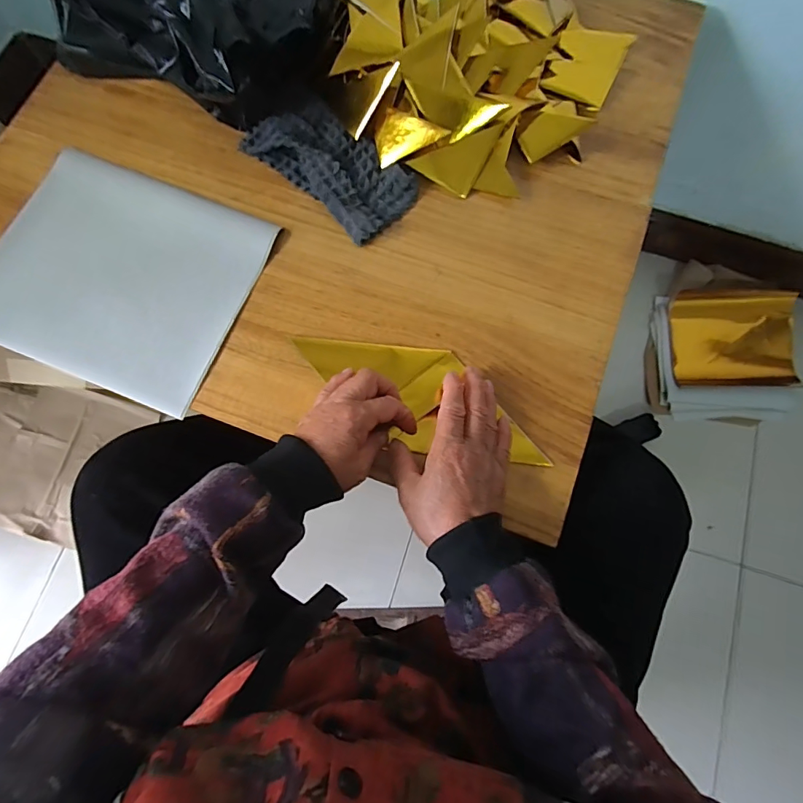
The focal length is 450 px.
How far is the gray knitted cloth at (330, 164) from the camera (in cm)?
46.3
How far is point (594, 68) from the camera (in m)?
0.50
